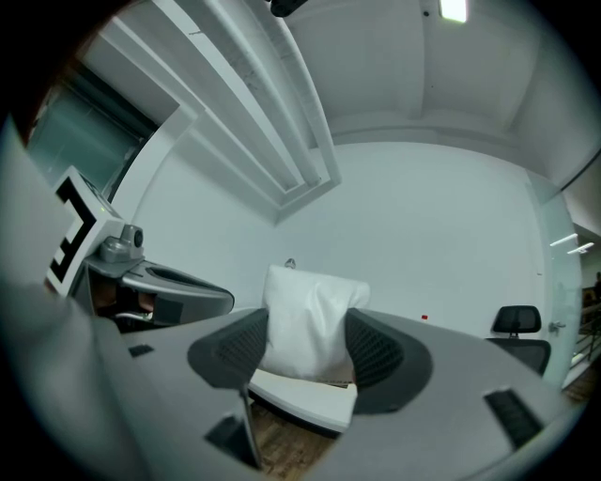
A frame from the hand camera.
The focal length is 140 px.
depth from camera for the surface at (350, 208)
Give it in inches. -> 39.0 in
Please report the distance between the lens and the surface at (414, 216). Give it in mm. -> 785 mm
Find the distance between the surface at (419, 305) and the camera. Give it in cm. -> 63.3 cm
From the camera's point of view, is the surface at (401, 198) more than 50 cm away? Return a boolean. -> True
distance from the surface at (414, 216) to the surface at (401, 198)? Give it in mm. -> 156 mm
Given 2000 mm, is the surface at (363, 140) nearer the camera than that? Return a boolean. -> True
